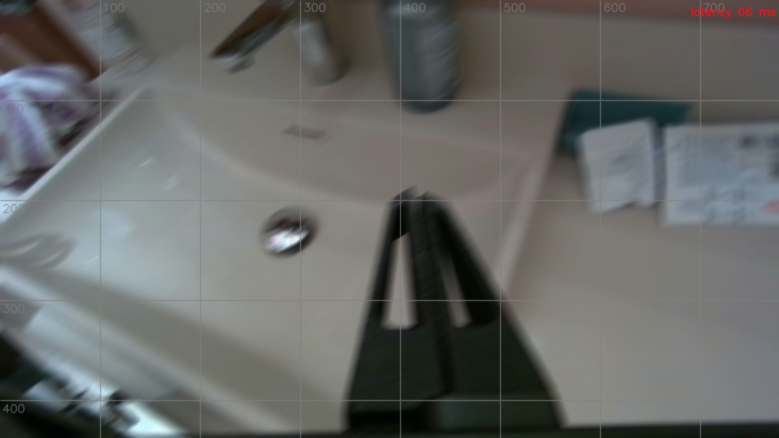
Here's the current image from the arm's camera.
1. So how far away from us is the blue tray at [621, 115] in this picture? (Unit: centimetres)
40.5 cm
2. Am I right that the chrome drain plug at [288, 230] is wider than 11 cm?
no
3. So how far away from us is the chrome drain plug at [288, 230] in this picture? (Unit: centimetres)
52.0 cm
